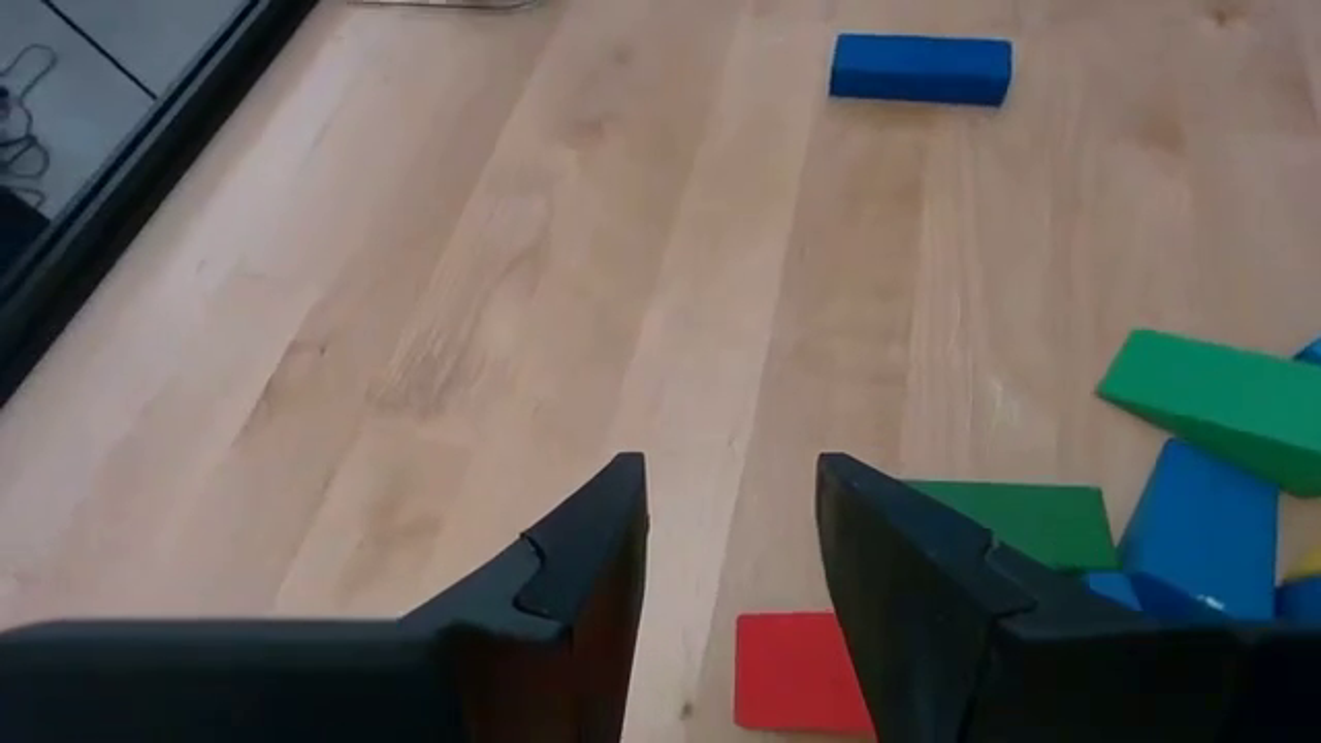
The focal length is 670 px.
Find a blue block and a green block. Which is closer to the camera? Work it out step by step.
Blue block: pixel (896, 69), depth ≈ 27.6 cm
Green block: pixel (1231, 399), depth ≈ 18.9 cm
Compare the depths: 18.9 < 27.6
Closer: green block
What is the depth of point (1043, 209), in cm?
24.9
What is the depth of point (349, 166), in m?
0.313
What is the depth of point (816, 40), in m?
0.313
